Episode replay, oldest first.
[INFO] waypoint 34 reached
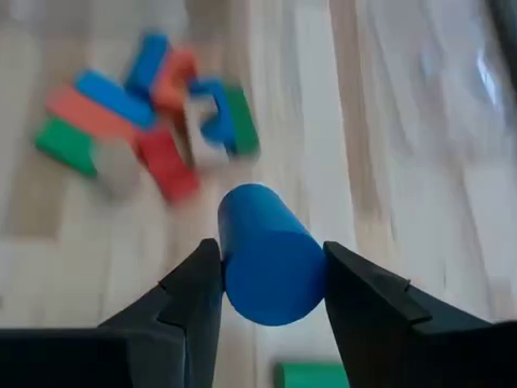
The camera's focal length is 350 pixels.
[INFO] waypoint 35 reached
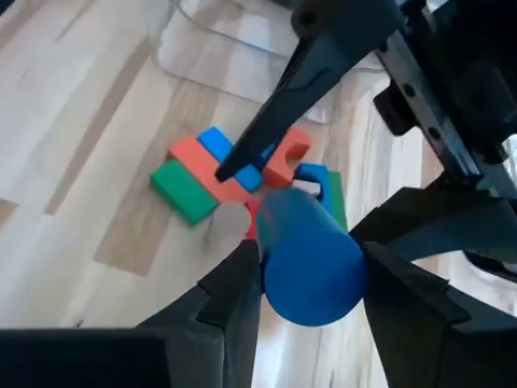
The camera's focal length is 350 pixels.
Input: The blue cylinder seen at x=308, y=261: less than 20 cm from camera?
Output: yes
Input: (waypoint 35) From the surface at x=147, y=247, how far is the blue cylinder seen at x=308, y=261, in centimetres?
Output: around 24.4 cm
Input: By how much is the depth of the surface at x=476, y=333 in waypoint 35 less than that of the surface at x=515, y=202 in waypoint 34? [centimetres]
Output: 33.7 cm
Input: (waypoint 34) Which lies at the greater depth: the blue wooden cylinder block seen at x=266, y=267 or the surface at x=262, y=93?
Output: the surface at x=262, y=93
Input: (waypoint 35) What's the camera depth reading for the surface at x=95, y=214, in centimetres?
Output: around 31.1 cm
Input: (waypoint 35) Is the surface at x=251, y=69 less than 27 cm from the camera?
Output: no
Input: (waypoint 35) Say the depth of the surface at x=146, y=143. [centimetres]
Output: around 35.2 cm
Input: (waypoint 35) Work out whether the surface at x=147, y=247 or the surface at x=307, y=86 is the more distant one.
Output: the surface at x=147, y=247
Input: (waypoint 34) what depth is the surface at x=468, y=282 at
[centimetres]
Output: around 34.2 cm
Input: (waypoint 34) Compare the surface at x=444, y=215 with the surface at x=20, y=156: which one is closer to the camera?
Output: the surface at x=20, y=156
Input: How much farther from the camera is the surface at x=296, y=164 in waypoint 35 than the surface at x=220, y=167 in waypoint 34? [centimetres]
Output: 6.3 cm
